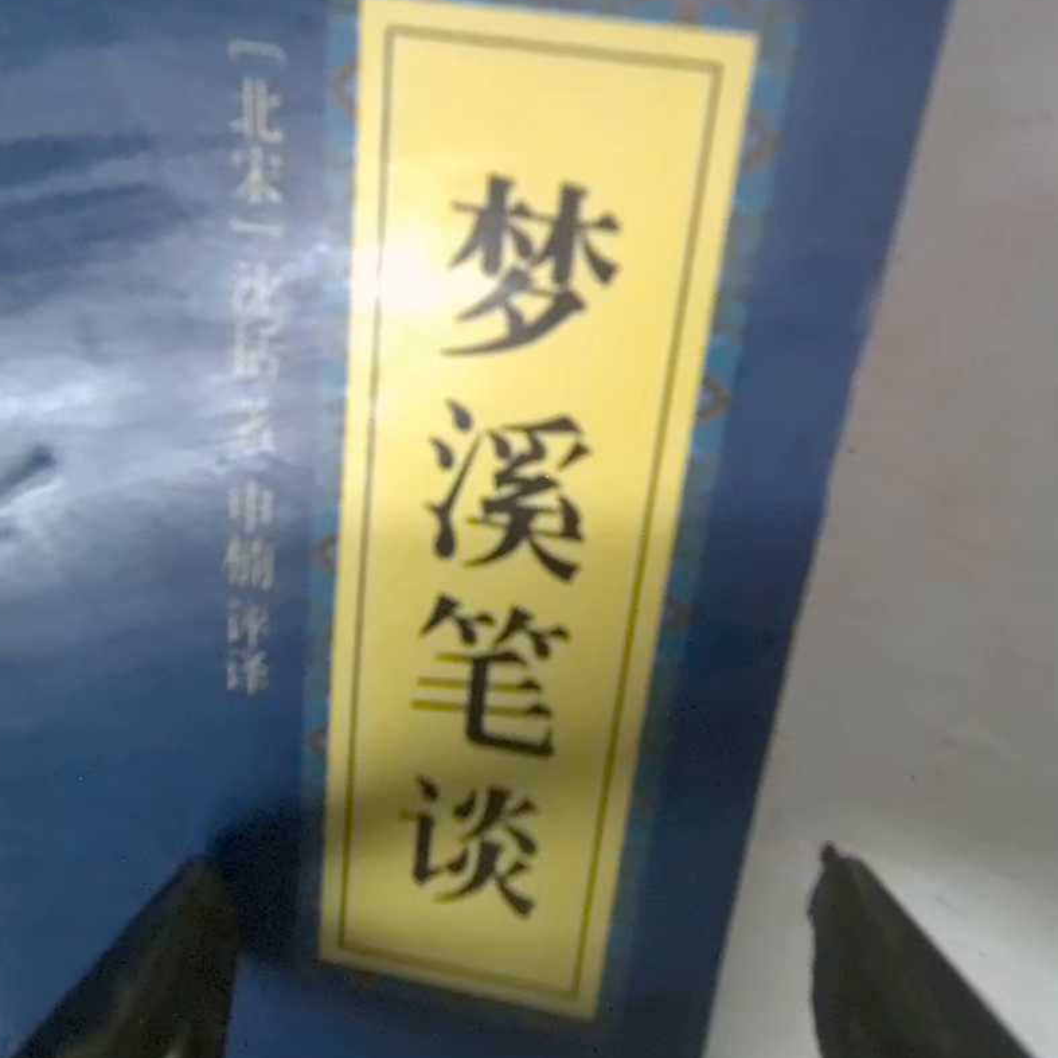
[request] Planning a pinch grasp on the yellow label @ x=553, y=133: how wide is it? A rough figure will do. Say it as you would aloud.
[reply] three centimetres
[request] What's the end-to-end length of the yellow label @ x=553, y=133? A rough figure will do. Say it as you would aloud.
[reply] nine centimetres
